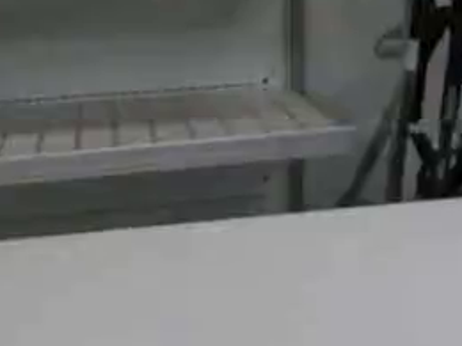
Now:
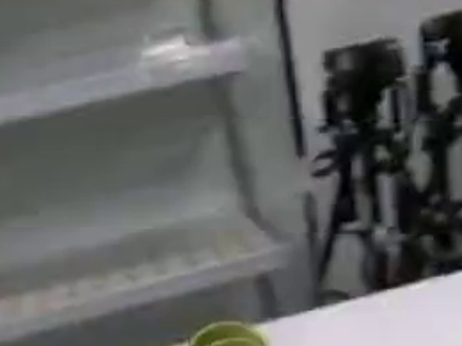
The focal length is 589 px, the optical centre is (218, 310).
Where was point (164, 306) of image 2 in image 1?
[174, 183]
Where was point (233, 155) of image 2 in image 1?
[290, 9]
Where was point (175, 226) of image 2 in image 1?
[203, 87]
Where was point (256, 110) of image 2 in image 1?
out of view
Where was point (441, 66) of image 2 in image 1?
out of view
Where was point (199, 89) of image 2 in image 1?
out of view
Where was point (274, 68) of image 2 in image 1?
out of view
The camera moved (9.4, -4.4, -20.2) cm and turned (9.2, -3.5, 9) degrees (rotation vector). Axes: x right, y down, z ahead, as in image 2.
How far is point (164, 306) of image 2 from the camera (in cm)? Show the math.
Same point in image 1: (174, 183)
Lens distortion: small
Without the rotation = (174, 183) rotated by (-9.2, 3.5, -9) degrees = (199, 285)
Parallax in x = 199 - 164 = 35 px
Pixels from centre = 199 - 218 = -19 px
Depth = (focal length * move right - pixels from centre * move ahead) / parallax = (589 * 9.4 - (-19) * (-20.2)) / 35 = (5536.6 - 383.8) / 35 = 5152.8 / 35 = 147.2 cm
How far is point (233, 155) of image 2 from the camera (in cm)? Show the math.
Same point in image 1: (290, 9)
Lens distortion: small
Without the rotation = (290, 9) rotated by (-9.2, 3.5, -9) degrees = (283, 109)
Parallax in x = 283 - 233 = 50 px
Pixels from centre = 283 - 218 = 65 px
Depth = (focal length * move right - pixels from centre * move ahead) / parallax = (589 * 9.4 - 65 * (-20.2)) / 50 = (5536.6 - (-1313)) / 50 = 6849.6 / 50 = 137.0 cm
